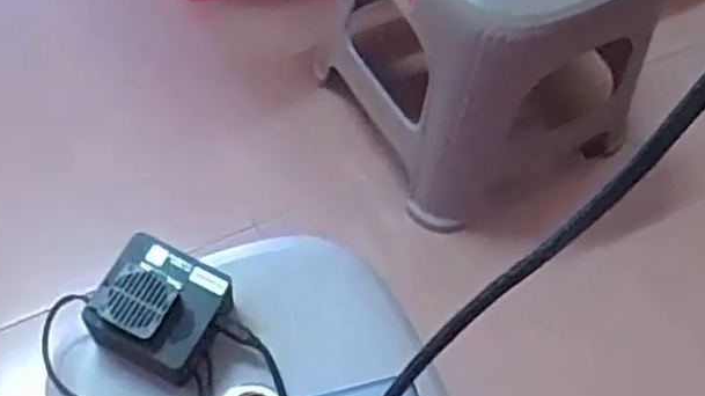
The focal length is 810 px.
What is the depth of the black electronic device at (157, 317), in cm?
54.6
